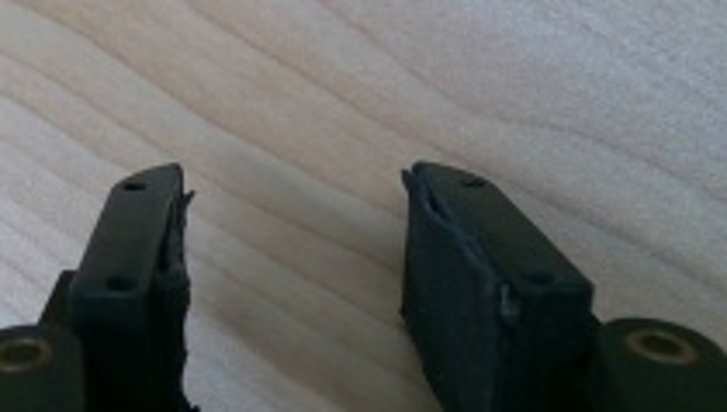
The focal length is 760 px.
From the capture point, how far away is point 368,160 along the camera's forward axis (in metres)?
0.118

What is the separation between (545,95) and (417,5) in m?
0.024

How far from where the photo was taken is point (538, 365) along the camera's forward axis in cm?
7.3

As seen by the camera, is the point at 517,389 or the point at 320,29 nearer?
the point at 517,389

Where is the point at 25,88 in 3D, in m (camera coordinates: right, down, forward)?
(-0.057, -0.020, 0.121)

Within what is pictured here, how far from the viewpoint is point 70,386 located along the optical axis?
6.2 cm

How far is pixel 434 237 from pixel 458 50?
1.73 inches

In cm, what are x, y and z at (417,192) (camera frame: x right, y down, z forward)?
(0.6, -0.2, 9.0)

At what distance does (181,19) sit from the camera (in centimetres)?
12.1

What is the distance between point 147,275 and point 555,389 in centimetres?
4.0

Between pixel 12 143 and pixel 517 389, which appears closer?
pixel 517 389

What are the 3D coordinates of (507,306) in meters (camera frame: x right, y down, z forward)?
(0.013, 0.009, 0.072)

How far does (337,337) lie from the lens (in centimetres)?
11.6

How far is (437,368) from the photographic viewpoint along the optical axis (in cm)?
8.9

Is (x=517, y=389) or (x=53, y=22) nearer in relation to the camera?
(x=517, y=389)

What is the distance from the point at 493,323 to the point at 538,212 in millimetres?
47

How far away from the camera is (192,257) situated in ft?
0.386

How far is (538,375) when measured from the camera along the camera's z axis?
73mm

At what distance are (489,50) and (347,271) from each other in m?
0.040

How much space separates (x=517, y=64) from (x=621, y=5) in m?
0.017

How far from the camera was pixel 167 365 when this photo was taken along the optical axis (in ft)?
0.239
